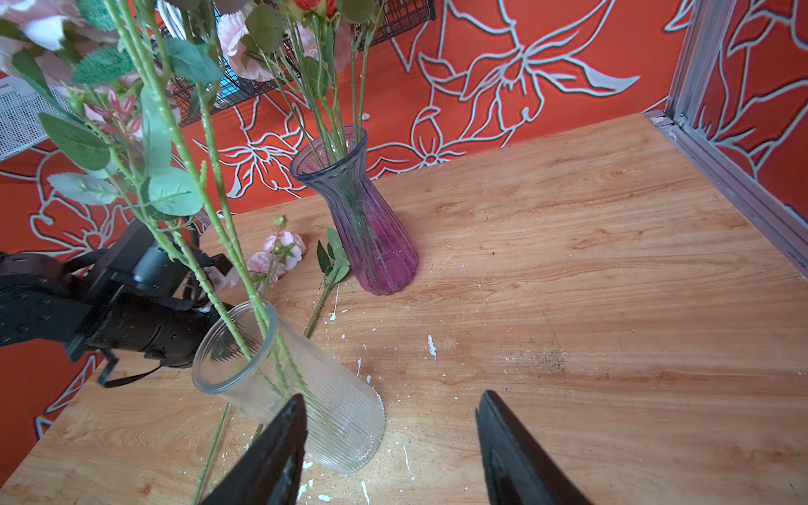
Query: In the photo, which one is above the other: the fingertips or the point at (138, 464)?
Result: The fingertips appear above the point at (138, 464) in the photo.
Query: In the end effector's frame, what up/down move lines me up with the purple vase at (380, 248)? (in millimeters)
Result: The gripper's vertical error to the purple vase at (380, 248), expressed in its own frame, is 95 millimeters down.
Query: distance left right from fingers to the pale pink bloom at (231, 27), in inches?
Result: The off-center distance of the pale pink bloom at (231, 27) from the gripper centerline is 7.0 inches to the left.
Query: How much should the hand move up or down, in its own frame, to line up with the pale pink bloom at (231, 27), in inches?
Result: The up/down move of the end effector in its own frame that lines it up with the pale pink bloom at (231, 27) is 5.8 inches up.
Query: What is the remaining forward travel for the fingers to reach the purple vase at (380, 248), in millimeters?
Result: Along the tool axis, the purple vase at (380, 248) sits beyond the tool tip by 288 millimeters.
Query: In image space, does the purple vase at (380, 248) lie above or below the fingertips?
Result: The purple vase at (380, 248) appears above the fingertips in the photo.
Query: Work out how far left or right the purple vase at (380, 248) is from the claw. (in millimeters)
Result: The side-to-side move that centers the gripper on the purple vase at (380, 248) is 16 millimeters to the left.
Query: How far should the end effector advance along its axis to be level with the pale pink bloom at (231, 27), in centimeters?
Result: Projected onto the approach axis, the distance from the fingertips to the pale pink bloom at (231, 27) comes to 32.5 centimeters.
